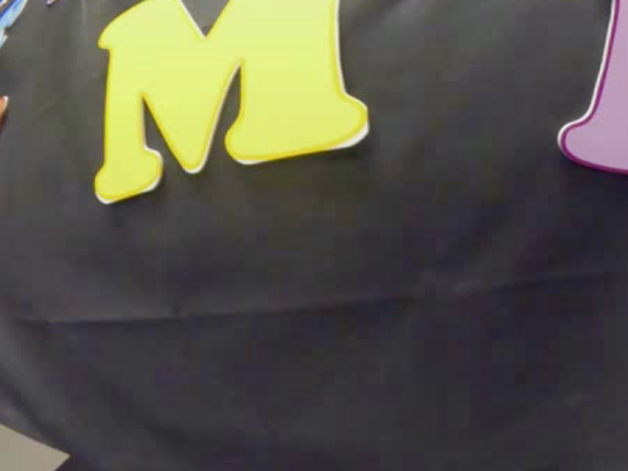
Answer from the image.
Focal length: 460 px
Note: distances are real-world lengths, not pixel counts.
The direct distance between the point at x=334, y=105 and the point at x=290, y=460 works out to 53.2 cm.
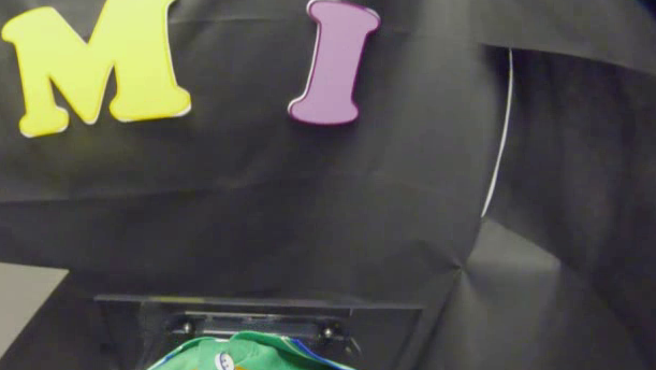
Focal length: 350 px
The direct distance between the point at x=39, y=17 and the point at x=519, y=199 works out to 100.0 cm.
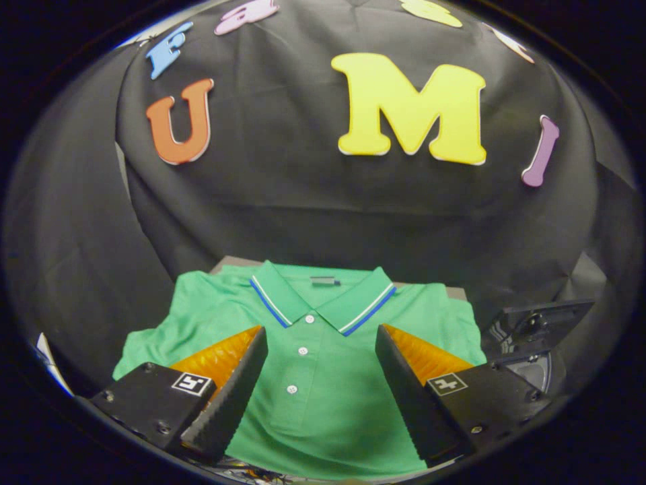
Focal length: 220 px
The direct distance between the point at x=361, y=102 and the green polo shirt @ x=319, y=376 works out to 55.8 cm.
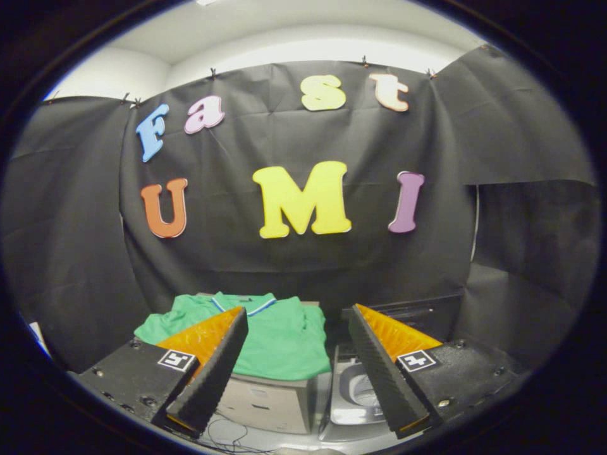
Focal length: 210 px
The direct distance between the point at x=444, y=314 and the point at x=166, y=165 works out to 130.5 cm.
